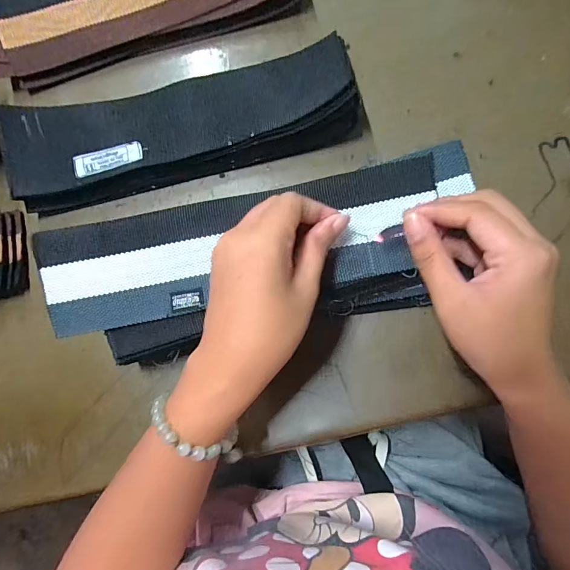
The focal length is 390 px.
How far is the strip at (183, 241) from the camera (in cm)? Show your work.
Endpoints: (41, 286), (475, 188)
True size: about 31.0 cm
Size in pixels = sqrt((475 - 41)^2 + (286 - 188)^2) = 445 px
Depth = focal length * true size / size in pixels = 390 * 31.0 / 445 = 27.2 cm
